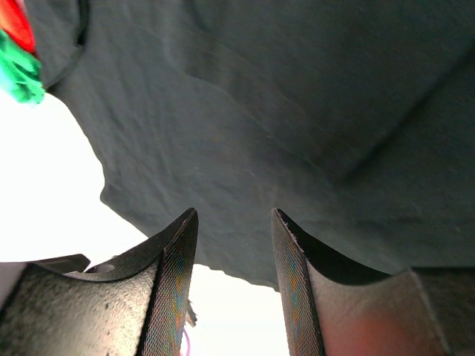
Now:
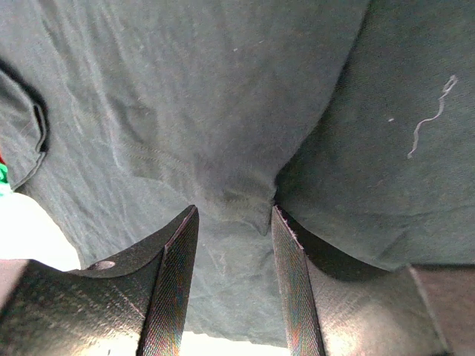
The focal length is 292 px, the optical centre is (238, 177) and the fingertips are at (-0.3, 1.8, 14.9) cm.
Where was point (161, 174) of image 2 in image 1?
[219, 77]
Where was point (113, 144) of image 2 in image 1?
[166, 29]
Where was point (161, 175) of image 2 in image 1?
[219, 78]
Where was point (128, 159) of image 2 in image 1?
[183, 51]
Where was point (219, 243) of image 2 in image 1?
[273, 174]
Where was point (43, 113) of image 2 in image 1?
out of view
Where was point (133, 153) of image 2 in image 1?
[191, 42]
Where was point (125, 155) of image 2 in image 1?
[181, 44]
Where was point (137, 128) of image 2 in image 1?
[202, 9]
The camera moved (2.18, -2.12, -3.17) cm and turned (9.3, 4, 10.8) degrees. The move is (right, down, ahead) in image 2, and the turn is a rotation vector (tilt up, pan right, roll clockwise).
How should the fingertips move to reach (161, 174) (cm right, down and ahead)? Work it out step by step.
Match in image 1: (219, 77)
Lens distortion: small
Without the rotation = (219, 77) rotated by (-9.3, -4, -10.8) degrees = (186, 134)
Shift in y = 134 − 174 = -40 px
Pixels from centre = 134 − 177 = -43 px
Depth = (focal length × move down − pixels from centre × move ahead) / shift = (292 × (-2.12) − (-43) × (-3.17)) / (-40) = (-619.04 − 136.31) / (-40) = -755.35 / (-40) = 18.9 cm
Right of the camera = (x − centre x) × depth / focal length = (161 − 238) × 18.9 / 292 = -5.0 cm
Down from the camera = (y − centre y) × depth / focal length = (174 − 177) × 18.9 / 292 = -0.2 cm
Offset = (right, down, depth) − fingertips = (-5.0, -0.2, 18.9) − (-0.3, 1.8, 14.9) = (-4.7, -2.0, 4.0) cm
Would closing now pinch that exact spot? no
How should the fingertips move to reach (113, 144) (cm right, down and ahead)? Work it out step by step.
Match in image 1: (166, 29)
Lens distortion: small
Without the rotation = (166, 29) rotated by (-9.3, -4, -10.8) degrees = (128, 99)
Shift in y = 99 − 144 = -45 px
Pixels from centre = 99 − 177 = -78 px
Depth = (focal length × move down − pixels from centre × move ahead) / shift = (292 × (-2.12) − (-78) × (-3.17)) / (-45) = (-619.04 − 247.26) / (-45) = -866.3 / (-45) = 19.3 cm
Right of the camera = (x − centre x) × depth / focal length = (113 − 238) × 19.3 / 292 = -8.3 cm
Down from the camera = (y − centre y) × depth / focal length = (144 − 177) × 19.3 / 292 = -2.2 cm
Offset = (right, down, depth) − fingertips = (-8.3, -2.2, 19.3) − (-0.3, 1.8, 14.9) = (-8.0, -4.0, 4.4) cm
Would closing now pinch that exact spot? no
